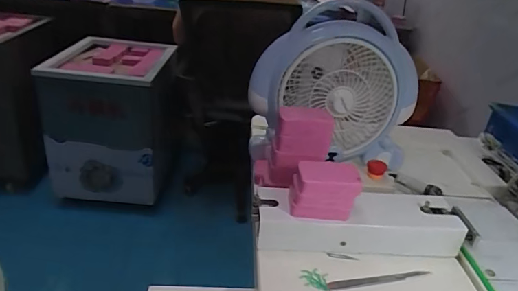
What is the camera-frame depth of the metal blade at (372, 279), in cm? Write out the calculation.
Edges: (327, 286), (429, 273)
Actual size across the view ≈ 11.9 cm
Size in pixels = √((429 - 327)² + (286 - 273)²) = 103 px
Focal length ≈ 400 px
Depth = focal length · actual size / size in pixels = 400 · 11.9 / 103 = 46.2 cm
